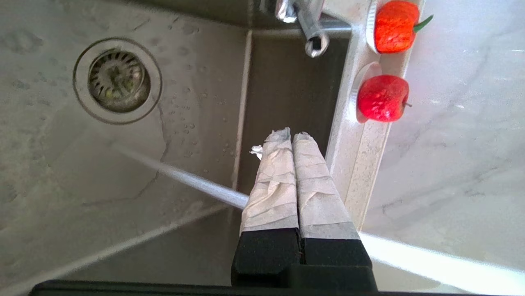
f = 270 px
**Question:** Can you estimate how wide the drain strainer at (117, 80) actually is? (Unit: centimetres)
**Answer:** Approximately 10.8 centimetres.

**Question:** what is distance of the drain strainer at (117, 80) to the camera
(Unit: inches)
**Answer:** Close to 13.8 inches.

